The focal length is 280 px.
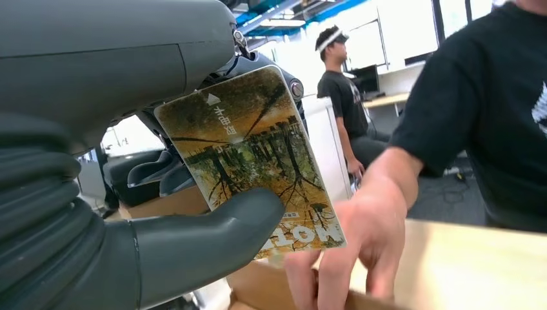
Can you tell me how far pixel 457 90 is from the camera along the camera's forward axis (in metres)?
0.459

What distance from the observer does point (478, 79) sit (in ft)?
1.496

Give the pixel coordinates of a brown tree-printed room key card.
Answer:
[251,161]

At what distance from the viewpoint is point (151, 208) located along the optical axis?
65.8 cm

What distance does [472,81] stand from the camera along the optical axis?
45.7 centimetres

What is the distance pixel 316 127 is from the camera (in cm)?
48.7
